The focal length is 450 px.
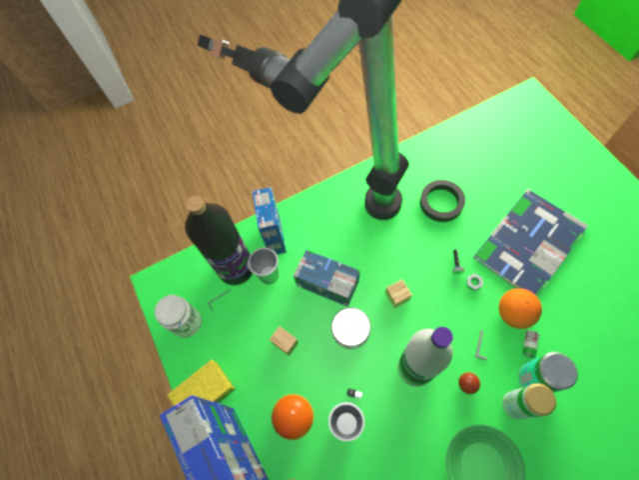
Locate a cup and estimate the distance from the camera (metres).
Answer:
(264,265), 1.034 metres

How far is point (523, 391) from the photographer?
791 millimetres

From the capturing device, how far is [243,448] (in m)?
0.803

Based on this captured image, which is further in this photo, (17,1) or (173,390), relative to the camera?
(17,1)

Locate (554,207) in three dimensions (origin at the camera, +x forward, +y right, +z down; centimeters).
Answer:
(105.3, 55.6, -7.7)

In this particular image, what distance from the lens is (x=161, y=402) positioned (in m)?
1.699

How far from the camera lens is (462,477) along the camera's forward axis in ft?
2.758

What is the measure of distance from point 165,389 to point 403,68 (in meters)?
1.896

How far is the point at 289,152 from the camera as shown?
214.5cm

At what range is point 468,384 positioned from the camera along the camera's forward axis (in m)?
0.875

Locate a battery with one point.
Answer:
(530, 344)

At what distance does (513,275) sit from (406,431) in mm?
410

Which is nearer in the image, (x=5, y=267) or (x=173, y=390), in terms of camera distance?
(x=173, y=390)

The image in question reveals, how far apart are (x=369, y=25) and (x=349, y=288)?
51.5 cm

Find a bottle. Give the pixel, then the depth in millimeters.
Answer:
(218, 240), 825 millimeters

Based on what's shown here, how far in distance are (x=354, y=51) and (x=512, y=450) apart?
210.2cm

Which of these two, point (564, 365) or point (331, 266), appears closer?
point (564, 365)

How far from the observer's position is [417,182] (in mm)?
1120

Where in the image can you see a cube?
(397, 294)

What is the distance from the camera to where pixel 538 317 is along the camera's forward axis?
0.903 metres

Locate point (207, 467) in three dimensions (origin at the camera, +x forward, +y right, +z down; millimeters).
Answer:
(635, -160, 324)
